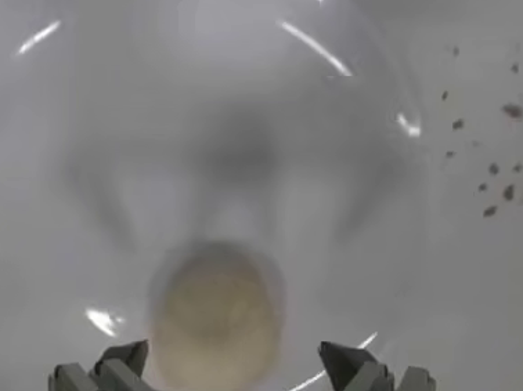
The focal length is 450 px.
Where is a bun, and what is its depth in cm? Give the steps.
Location: (215, 319)
Opposite edges: (150, 318), (281, 318)
Apparent span = 281 - 150 = 131 px
True span ~ 8.6 cm
Distance = focal length * true span / apparent span = 450 * 8.6 / 131 = 29.5 cm
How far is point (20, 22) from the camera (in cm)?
26.4
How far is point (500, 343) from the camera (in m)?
0.311
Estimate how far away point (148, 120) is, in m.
0.283
